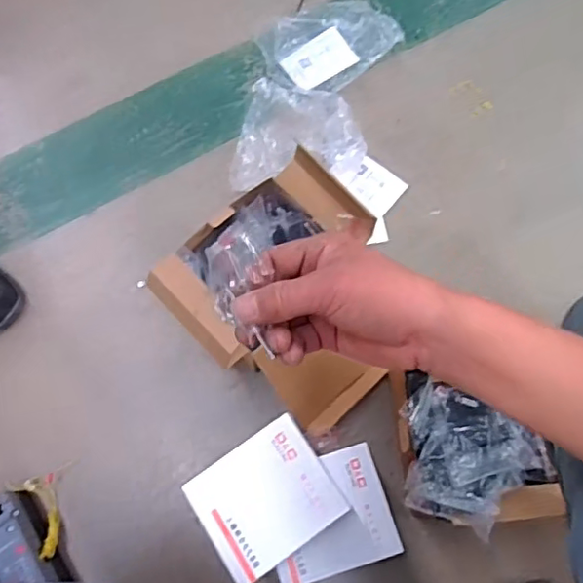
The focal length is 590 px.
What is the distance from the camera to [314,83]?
885 mm

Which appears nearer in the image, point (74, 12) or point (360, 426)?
point (360, 426)

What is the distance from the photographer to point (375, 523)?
0.638 meters

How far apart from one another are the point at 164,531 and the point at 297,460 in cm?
22.4

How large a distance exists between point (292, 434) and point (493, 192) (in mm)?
455

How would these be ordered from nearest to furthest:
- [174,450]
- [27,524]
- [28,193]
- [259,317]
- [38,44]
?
[259,317], [27,524], [174,450], [28,193], [38,44]

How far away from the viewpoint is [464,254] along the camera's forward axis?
846 mm

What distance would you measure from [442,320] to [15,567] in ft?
1.802

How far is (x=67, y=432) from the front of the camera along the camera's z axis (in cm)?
75.3

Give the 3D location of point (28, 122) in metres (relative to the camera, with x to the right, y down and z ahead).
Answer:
(-0.424, -0.273, 0.929)

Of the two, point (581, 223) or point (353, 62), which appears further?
point (353, 62)

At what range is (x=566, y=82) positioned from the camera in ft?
2.851

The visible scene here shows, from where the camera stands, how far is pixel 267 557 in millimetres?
590

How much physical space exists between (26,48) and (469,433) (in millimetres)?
880

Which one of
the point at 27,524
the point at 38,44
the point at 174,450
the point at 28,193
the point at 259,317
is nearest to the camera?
the point at 259,317

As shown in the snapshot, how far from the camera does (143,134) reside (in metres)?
0.878

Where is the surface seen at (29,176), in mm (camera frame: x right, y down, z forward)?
(-383, -168, 846)

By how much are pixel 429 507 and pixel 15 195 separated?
27.05 inches

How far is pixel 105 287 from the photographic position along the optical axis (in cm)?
80.3

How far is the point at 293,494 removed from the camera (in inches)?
23.66

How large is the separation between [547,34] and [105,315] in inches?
30.46

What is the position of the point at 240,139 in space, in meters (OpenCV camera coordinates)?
(-0.075, -0.223, 0.855)
